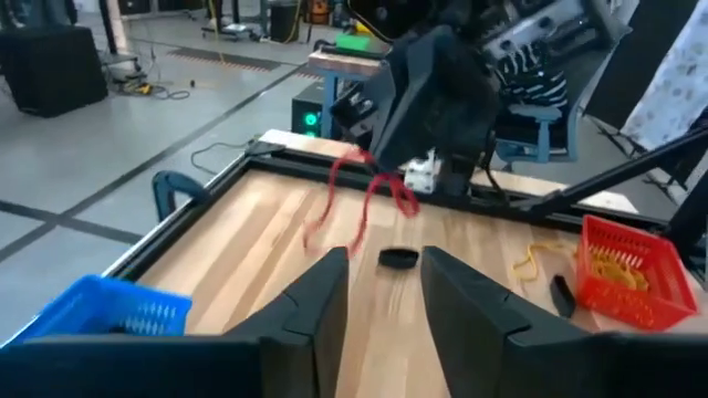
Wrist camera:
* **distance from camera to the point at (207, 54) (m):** 4.87
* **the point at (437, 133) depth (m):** 0.20
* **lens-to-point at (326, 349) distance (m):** 0.07
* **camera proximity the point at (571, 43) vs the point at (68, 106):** point at (571, 43)
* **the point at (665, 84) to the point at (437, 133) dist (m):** 3.81
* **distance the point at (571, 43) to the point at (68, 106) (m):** 3.70
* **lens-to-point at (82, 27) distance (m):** 2.84
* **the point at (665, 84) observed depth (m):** 2.91
